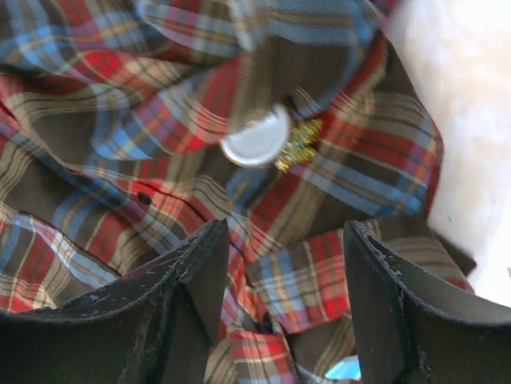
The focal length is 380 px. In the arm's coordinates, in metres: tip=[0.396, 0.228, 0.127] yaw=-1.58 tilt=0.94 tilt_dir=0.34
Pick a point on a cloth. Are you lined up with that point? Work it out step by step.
Cloth: pixel (108, 67)
Going straight down, the gripper lands at: (345, 210)
Error right in the image: about -0.132 m
Error up in the image: about 0.085 m
Image right, in the arm's axes = (cos(yaw), sin(yaw)) = (cos(-1.58), sin(-1.58)) = (-0.009, -1.000)
Image up, in the arm's axes = (-sin(yaw), cos(yaw)) = (1.000, -0.009)
Move = error right * image right + error up * image up = -0.132 * (-0.009, -1.000) + 0.085 * (1.000, -0.009) = (0.086, 0.131) m
New position = tip + move = (0.396, 0.228) + (0.086, 0.131) = (0.482, 0.359) m
Length of the move = sqrt(0.086^2 + 0.131^2) = 0.157 m
Lined up (within 0.02 m)? 0.157 >= 0.02, so no
